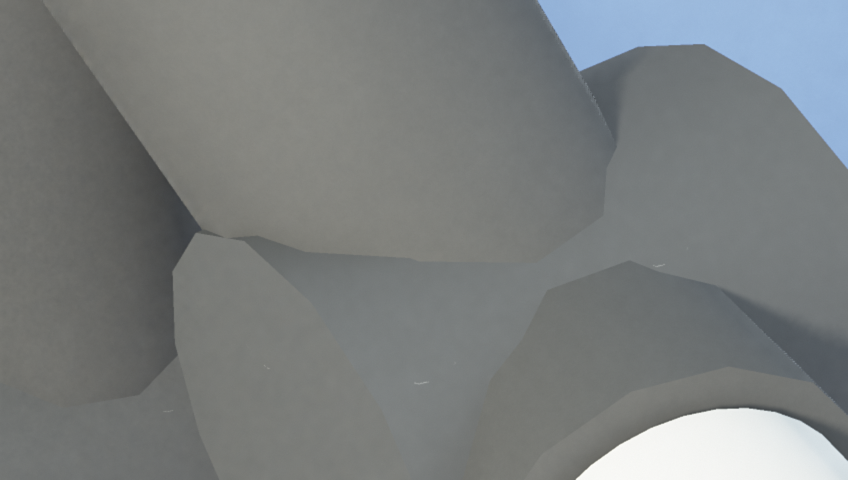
What is the depth value of the point at (145, 390)? Measure in centimetres.
=> ~40.8 centimeters
Is it the case that the point at (592, 54) lies farther from the camera than the point at (523, 165)? Write 1 for yes and 0 for no.
=> 1
depth of the point at (43, 97)
Measure in centimetres.
=> ~34.6 centimeters
the point at (299, 335) further than 15 centimeters from cam
Write 1 for yes and 0 for no.
=> 1
Judge whether the point at (374, 298) lies more than 20 centimeters away from the camera. Write 1 for yes and 0 for no.
=> 1
